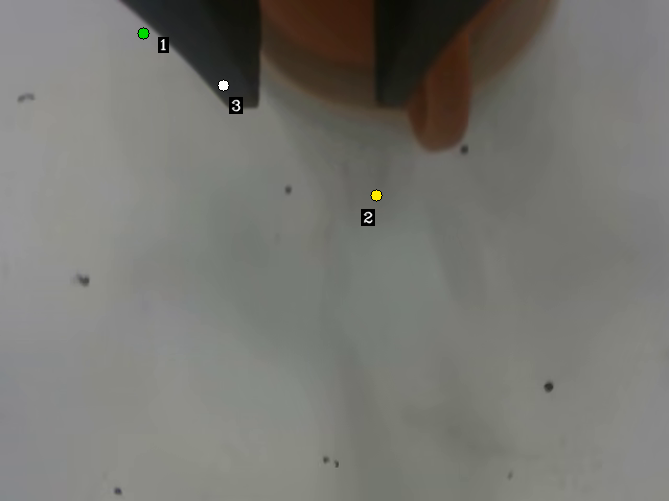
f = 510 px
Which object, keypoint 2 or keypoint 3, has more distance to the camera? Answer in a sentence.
Keypoint 2 sits farther back.
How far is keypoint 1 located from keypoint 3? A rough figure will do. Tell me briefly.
Roughly 9 cm.
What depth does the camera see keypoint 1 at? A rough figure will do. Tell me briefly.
Around 17 cm.
